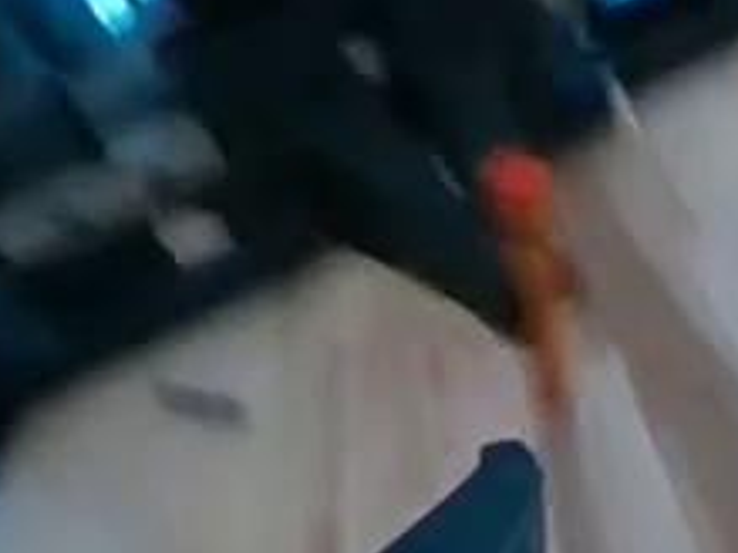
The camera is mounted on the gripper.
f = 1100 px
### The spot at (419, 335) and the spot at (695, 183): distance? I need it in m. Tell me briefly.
That's roughly 0.154 metres.

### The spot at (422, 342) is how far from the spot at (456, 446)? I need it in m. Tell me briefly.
Approximately 0.092 metres.

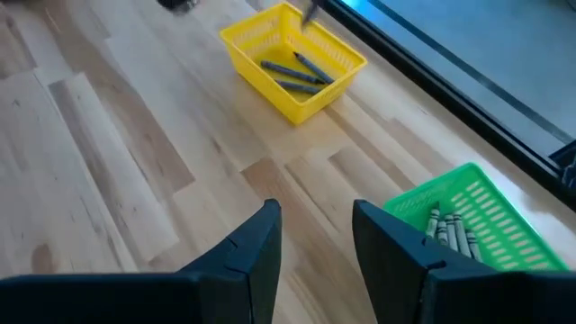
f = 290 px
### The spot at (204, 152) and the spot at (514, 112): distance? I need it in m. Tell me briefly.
That's roughly 1.789 metres.

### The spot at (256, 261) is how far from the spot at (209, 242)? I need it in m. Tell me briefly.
Approximately 0.242 metres.

